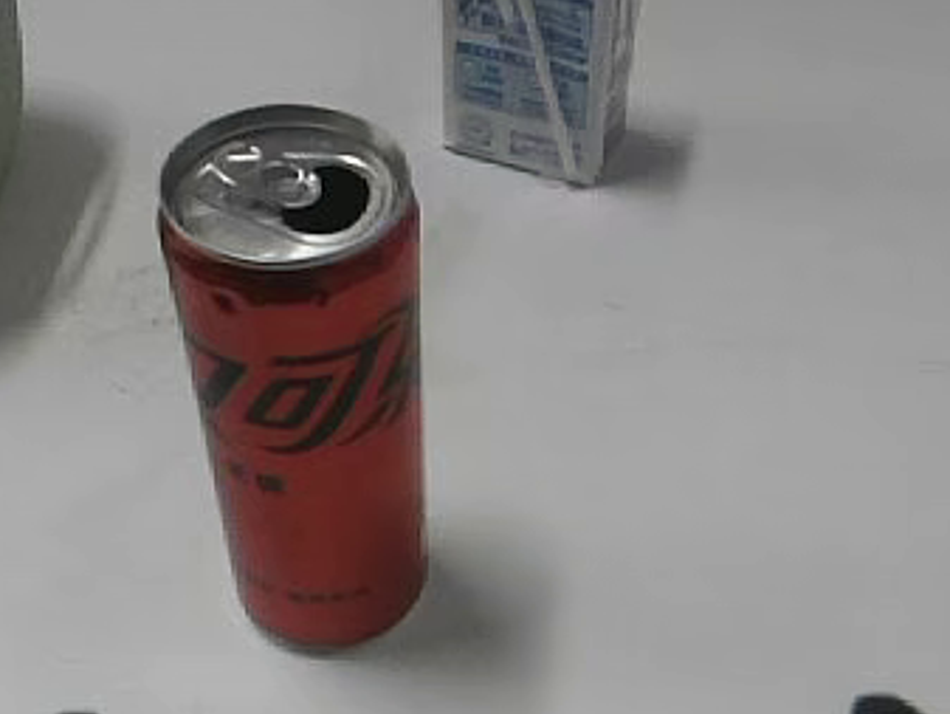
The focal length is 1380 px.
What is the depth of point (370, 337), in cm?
28.9
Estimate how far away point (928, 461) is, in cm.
42.1
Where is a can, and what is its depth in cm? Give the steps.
Location: (286, 201)
Endpoints: (195, 378), (418, 374)
Size in the image = sqrt((418 - 195)^2 + (378 - 374)^2) = 223 px
Real size ≈ 4.9 cm
Distance = focal length * real size / size in the image = 1380 * 4.9 / 223 = 30.3 cm
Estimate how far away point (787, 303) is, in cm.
46.9
